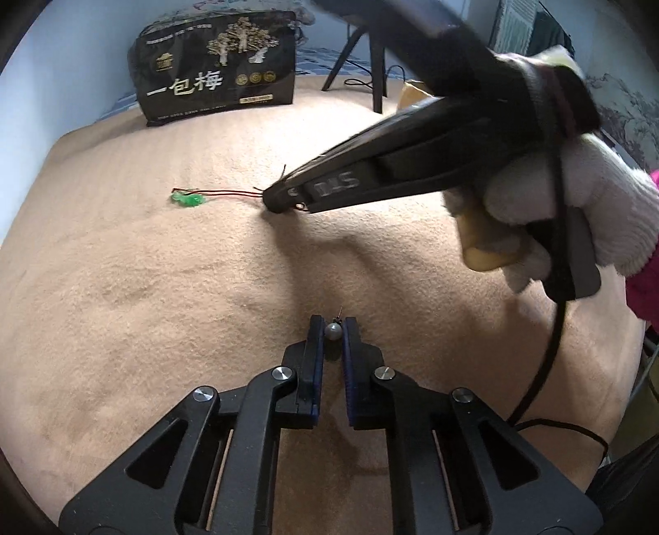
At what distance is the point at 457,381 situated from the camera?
11.0 centimetres

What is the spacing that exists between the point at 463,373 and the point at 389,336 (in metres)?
0.048

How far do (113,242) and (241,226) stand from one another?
0.345ft

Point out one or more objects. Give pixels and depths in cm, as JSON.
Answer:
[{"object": "pearl earring", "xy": [333, 330], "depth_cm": 11.7}, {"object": "tan blanket", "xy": [124, 288], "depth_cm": 11.8}]

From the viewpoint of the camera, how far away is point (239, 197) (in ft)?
0.576

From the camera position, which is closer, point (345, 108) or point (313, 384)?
point (313, 384)

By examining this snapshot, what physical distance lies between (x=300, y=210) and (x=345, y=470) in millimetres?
157

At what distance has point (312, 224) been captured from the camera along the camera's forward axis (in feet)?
0.544

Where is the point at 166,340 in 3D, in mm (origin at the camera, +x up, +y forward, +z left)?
(-42, 107, 85)

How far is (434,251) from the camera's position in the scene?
0.163 meters

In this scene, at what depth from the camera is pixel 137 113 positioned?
29.8 centimetres

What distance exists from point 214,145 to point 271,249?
0.516 ft

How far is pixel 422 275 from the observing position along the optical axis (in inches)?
5.87

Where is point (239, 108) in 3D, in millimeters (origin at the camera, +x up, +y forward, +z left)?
(217, 299, 129)

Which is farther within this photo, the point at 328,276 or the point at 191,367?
the point at 328,276

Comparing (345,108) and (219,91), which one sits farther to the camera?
(345,108)

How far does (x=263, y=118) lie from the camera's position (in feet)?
0.902

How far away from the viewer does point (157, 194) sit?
0.171m
